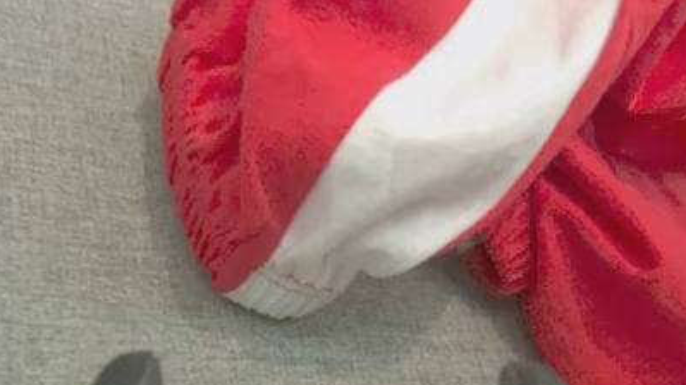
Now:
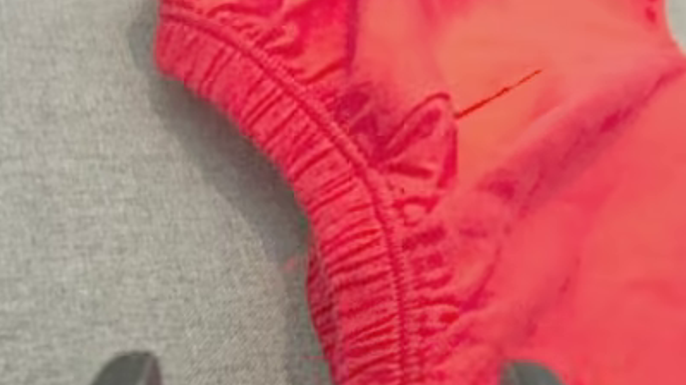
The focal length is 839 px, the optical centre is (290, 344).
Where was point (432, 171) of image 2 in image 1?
moved
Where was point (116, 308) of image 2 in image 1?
out of view
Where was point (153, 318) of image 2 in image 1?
out of view
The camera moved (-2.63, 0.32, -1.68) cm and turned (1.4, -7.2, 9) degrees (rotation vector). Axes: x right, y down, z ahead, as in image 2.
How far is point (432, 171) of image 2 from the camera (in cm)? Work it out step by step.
Same point in image 1: it moved, so can't triangulate
Depth by eye ≈ 16.8 cm
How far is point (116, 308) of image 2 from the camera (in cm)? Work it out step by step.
Same point in image 1: out of view, so can't triangulate
Depth by eye ≈ 17.6 cm
